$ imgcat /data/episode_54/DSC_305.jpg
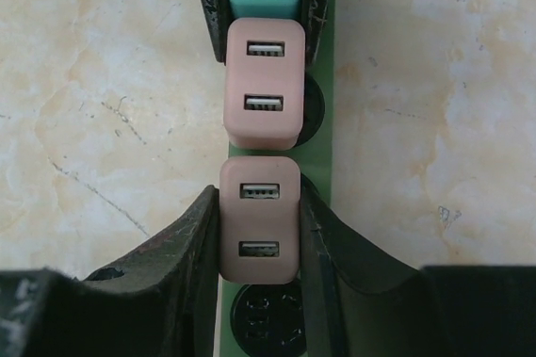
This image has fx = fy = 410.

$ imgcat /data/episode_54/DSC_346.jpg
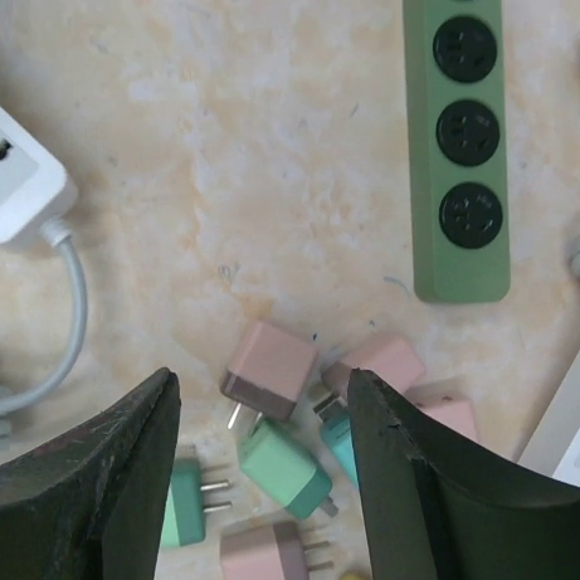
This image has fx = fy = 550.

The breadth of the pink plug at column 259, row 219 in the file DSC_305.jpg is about 1in.
